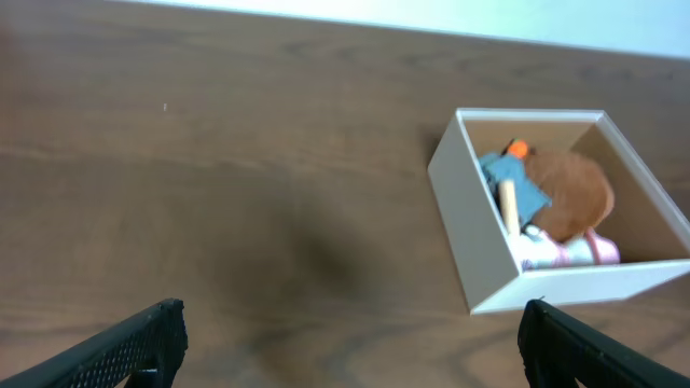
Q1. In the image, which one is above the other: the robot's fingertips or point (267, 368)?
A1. The robot's fingertips appear above point (267, 368) in the image.

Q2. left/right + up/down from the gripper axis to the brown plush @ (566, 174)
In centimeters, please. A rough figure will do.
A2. Move the gripper 23 cm right and 7 cm down.

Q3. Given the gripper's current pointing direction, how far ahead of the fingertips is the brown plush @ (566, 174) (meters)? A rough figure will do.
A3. Around 0.26 m to go.

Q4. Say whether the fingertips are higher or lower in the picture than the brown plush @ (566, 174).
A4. In the picture, the fingertips appear lower than the brown plush @ (566, 174).

